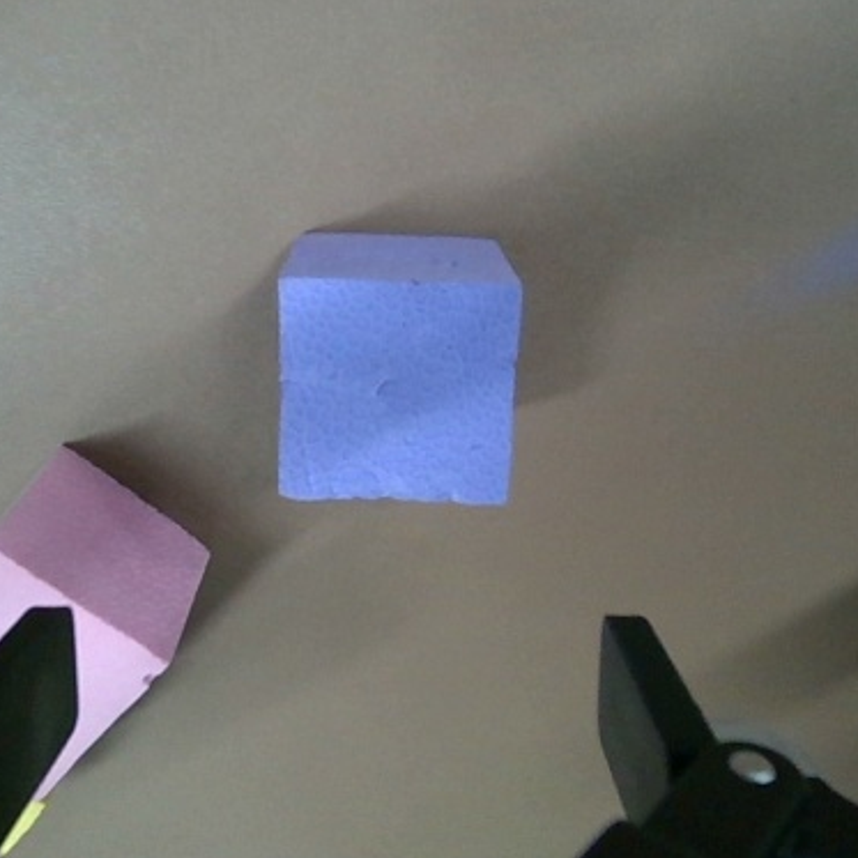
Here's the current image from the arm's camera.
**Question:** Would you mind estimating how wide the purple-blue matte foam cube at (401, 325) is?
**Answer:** 57 millimeters

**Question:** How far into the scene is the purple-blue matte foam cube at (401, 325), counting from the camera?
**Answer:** 214 millimeters

